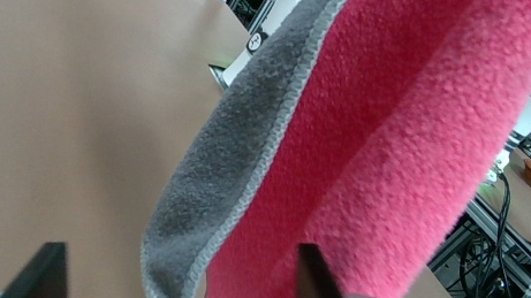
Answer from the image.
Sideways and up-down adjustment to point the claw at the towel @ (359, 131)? 2.5 in right, 1.8 in up
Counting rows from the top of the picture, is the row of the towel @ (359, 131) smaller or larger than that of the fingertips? smaller
